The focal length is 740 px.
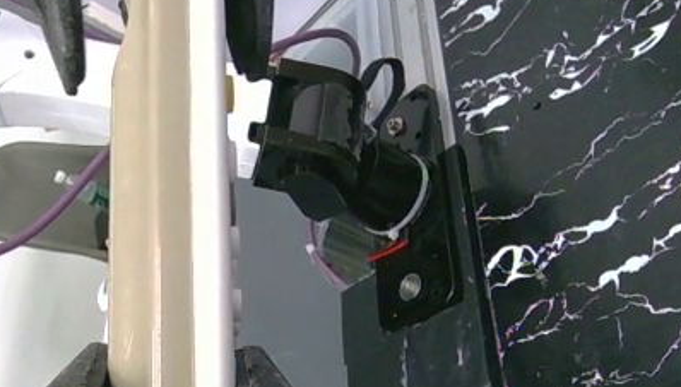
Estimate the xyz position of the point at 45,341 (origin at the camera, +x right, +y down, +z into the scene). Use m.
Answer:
(-0.900, 0.448, 2.128)

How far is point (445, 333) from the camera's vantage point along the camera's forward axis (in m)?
0.502

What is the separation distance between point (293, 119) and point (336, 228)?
17.2cm

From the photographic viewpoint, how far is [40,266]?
7.205ft

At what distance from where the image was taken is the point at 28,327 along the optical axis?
2.107m

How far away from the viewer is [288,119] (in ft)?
1.605

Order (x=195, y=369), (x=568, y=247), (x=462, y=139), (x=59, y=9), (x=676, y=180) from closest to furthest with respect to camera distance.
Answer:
1. (x=195, y=369)
2. (x=59, y=9)
3. (x=676, y=180)
4. (x=568, y=247)
5. (x=462, y=139)

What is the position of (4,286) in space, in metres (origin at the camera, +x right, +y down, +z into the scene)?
(-1.015, 0.276, 2.100)

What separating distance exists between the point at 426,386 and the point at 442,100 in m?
0.227

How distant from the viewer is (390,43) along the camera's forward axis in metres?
0.696

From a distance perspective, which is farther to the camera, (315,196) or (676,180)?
(315,196)

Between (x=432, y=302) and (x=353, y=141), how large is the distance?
121mm

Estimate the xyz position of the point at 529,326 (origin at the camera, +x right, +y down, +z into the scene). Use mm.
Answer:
(108, 79, 454)

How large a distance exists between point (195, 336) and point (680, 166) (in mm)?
372

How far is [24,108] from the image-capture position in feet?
1.512

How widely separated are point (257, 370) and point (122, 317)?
2.4 cm

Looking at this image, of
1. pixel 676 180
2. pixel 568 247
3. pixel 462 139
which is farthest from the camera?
pixel 462 139

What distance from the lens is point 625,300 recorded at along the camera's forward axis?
41.7 centimetres

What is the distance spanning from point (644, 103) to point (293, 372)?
1.048ft

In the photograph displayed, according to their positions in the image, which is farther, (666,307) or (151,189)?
(666,307)

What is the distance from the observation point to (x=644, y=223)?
42.8cm

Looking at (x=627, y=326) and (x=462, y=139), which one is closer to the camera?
(x=627, y=326)

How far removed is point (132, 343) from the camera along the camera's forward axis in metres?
0.114
